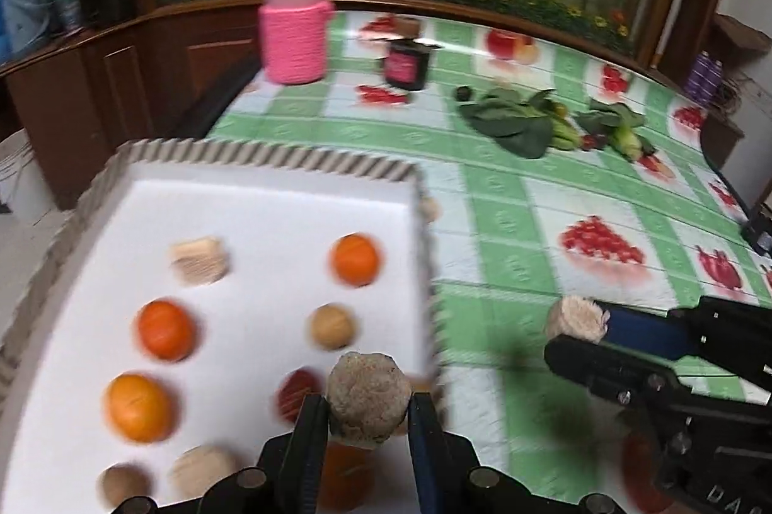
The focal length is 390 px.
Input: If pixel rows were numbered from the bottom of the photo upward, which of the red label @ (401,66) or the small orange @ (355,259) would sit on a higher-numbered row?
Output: The red label.
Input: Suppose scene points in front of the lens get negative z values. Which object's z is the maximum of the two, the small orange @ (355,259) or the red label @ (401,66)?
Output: The small orange.
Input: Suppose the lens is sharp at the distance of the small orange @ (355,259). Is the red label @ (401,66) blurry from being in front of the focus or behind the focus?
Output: Behind the focus.
